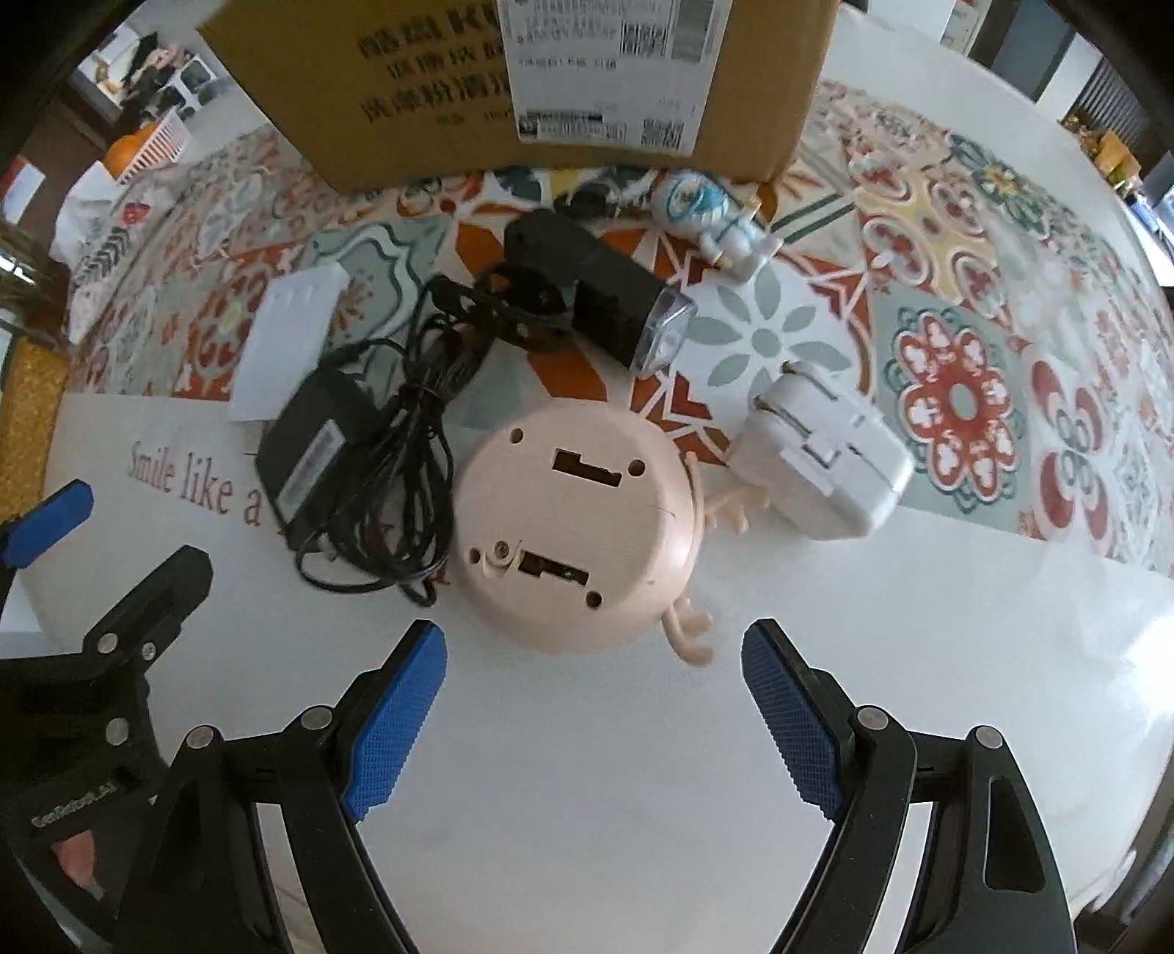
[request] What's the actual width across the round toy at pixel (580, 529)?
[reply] It measures about 2.6 inches.
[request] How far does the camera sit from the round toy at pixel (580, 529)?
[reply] It's about 4.3 inches away.
